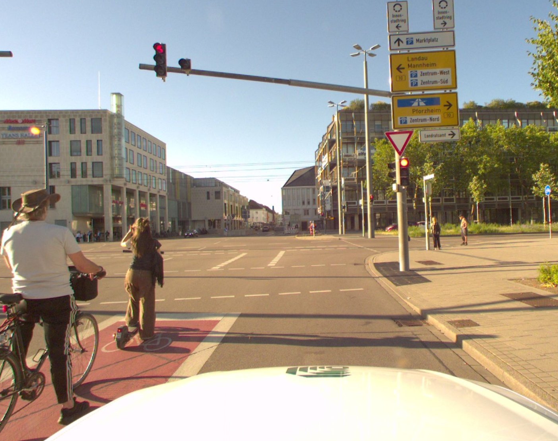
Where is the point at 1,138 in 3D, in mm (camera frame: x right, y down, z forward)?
(-43106, -12622, 64400)

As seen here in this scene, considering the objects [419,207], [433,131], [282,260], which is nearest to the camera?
[433,131]

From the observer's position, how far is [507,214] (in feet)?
227

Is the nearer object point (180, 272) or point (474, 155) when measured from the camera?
point (180, 272)

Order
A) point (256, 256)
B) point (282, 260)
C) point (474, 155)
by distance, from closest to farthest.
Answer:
point (282, 260), point (256, 256), point (474, 155)

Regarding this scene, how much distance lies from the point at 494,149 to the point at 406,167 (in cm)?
1373

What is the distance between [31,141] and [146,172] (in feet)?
65.0

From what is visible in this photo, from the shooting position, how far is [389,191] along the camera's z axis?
2601 inches

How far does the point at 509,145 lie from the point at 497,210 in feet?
66.6

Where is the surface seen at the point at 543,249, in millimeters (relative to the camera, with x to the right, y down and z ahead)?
(10701, 1172, 14626)

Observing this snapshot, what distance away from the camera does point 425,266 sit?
37.5 ft

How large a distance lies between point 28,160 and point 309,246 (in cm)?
5943

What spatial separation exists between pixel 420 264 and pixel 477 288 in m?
4.85

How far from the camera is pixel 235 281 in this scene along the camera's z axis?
10.2 m

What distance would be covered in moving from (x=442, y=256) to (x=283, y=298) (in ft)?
29.2

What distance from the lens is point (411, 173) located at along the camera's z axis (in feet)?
201

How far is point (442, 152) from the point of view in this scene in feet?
212

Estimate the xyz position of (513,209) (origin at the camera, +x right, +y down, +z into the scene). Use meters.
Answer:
(43.43, -2.02, 67.62)

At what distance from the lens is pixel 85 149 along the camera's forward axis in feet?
212

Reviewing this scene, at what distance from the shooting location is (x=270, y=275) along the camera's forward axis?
10.9 m

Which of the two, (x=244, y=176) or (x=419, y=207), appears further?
(x=419, y=207)

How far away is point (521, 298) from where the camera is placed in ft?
20.6

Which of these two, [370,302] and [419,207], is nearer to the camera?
[370,302]
